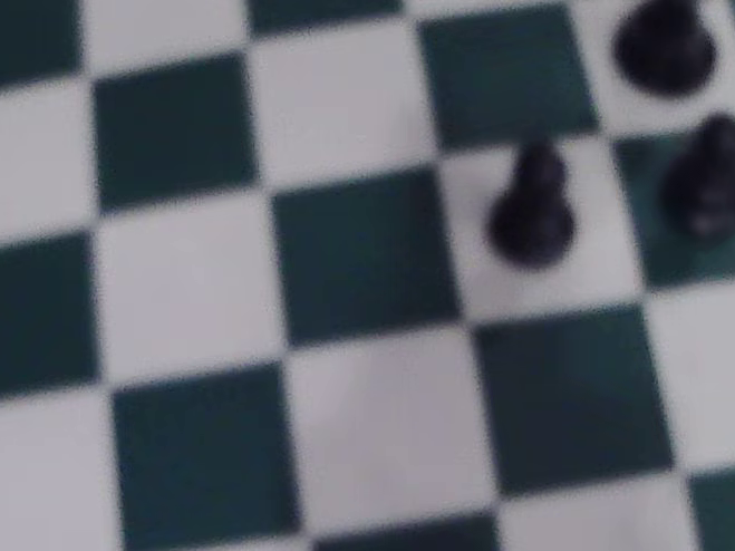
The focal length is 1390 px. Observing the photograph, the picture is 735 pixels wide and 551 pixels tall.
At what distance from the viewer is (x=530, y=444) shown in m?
0.26

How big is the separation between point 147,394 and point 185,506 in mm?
25

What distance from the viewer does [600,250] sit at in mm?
279

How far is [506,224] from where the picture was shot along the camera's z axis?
272 mm

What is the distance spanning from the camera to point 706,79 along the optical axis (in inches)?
11.41

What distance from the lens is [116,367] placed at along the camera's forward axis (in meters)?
0.28

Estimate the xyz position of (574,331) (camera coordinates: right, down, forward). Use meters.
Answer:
(0.041, 0.011, 0.272)

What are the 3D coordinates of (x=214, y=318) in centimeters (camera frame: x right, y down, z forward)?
(-3.1, 0.9, 27.8)

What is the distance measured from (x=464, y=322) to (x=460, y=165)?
0.115 feet

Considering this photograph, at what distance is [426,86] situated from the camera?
29.6 centimetres

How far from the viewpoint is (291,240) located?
0.930 ft

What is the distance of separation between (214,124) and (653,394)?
109 millimetres

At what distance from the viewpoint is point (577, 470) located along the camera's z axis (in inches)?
10.30

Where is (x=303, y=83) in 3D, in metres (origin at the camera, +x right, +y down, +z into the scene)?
(-0.013, -0.042, 0.298)

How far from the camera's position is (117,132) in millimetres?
296

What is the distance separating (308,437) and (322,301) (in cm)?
2.8

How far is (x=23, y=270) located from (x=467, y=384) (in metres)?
0.10
